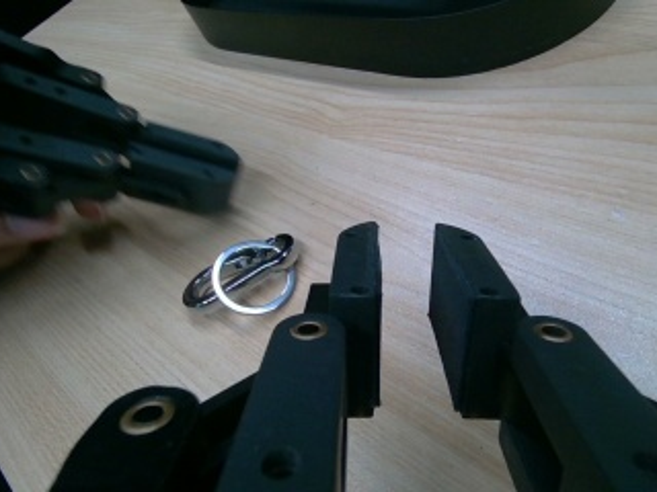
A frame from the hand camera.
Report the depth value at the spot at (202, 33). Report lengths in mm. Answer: Roughly 337 millimeters from the viewpoint.
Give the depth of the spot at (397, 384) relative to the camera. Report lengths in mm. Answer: 131 millimeters from the camera.
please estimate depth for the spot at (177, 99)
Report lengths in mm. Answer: 291 millimeters, roughly.
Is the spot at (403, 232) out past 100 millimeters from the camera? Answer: yes
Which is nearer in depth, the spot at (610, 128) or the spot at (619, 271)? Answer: The closer one is the spot at (619, 271).
